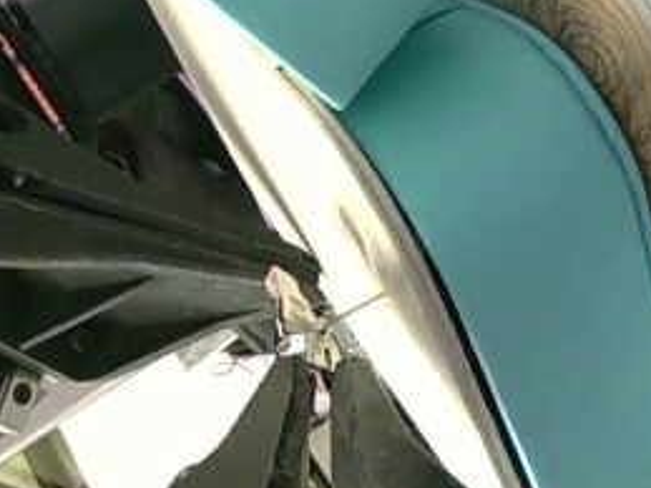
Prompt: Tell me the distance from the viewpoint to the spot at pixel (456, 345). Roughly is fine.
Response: 0.14 m

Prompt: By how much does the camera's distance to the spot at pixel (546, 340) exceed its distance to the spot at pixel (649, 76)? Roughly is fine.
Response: 0.02 m

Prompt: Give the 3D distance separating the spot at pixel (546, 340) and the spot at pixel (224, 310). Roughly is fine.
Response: 0.12 m

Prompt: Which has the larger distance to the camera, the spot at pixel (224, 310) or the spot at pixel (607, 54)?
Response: The spot at pixel (224, 310)

